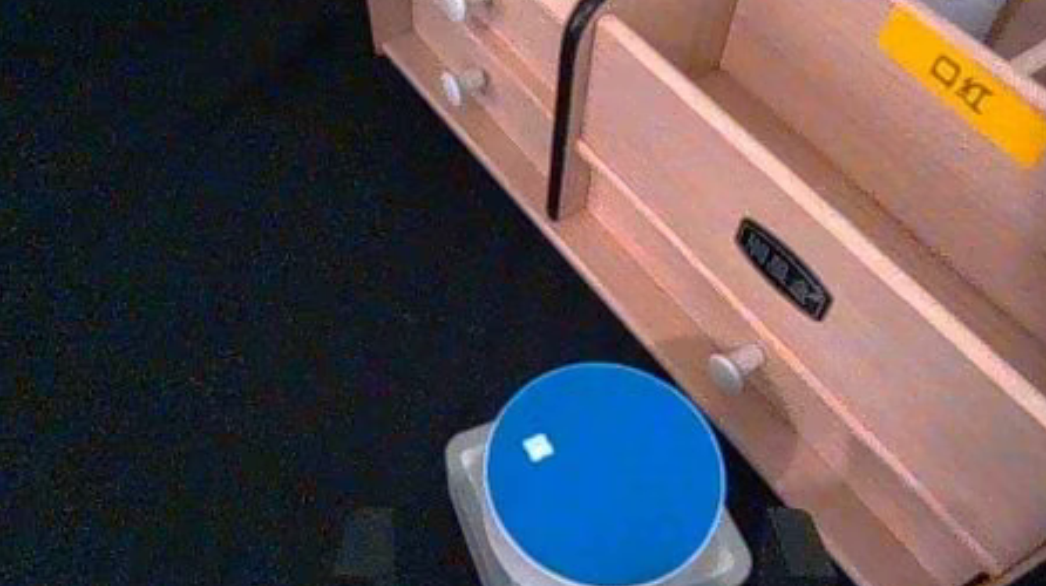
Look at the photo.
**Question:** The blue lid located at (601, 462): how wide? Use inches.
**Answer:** 2 in

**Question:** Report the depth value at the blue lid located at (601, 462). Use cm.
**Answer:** 21 cm

